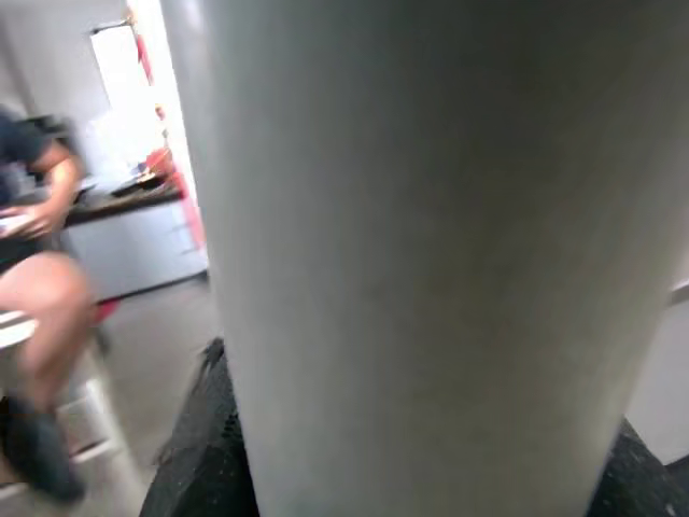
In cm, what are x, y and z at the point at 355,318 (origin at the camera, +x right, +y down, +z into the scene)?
(0.1, 0.8, 5.5)

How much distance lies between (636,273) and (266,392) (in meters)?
0.052

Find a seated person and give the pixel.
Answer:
(38, 291)

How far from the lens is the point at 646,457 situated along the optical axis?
68mm

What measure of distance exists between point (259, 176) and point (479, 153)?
0.026 metres

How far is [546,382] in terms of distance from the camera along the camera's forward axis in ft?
0.184

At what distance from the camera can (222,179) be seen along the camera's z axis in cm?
5.8

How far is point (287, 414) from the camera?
2.49 inches

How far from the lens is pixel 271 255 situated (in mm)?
57

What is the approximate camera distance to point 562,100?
0.151 feet

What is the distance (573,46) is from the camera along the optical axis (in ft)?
0.146

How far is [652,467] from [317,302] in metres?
0.057

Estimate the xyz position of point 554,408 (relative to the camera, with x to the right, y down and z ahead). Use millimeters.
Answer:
(28, 20, 58)

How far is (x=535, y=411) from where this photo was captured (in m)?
0.058
